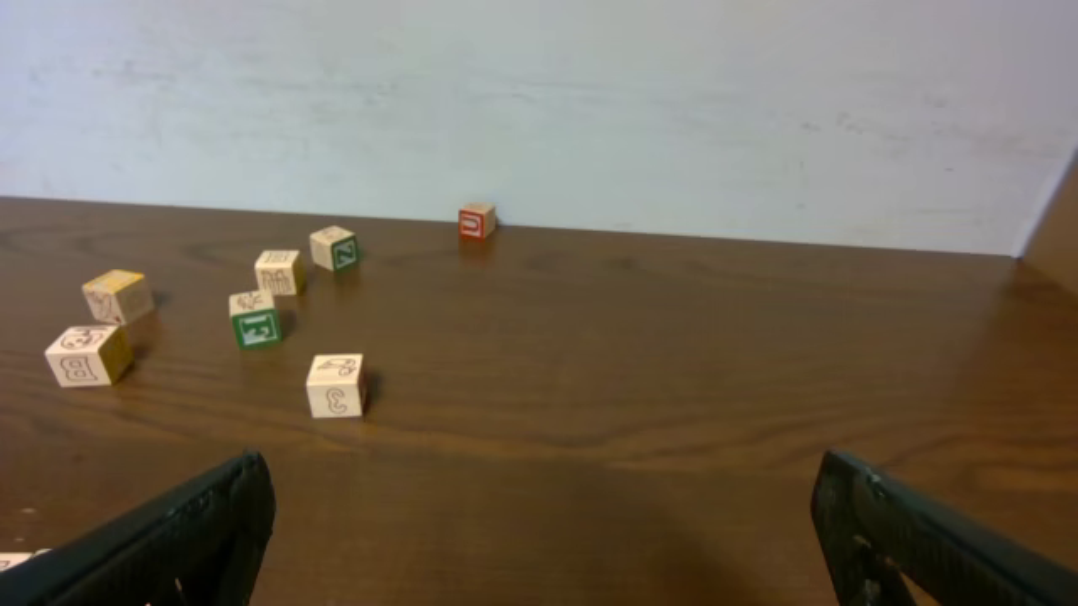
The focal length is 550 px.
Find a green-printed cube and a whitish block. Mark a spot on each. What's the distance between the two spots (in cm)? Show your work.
Green-printed cube: at (256, 322), depth ≈ 39.2 cm
Whitish block: at (334, 377), depth ≈ 33.1 cm
Gap in the image plane ≈ 8.5 cm
Depth gap = 39.2 − 33.1 = 6.1 cm
Total distance = √(gap in the image plane² + depth gap²) = √(8.5² + 6.1²) = 10.5 cm
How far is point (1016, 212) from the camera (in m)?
0.595
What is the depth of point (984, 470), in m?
0.333
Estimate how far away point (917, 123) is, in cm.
55.0
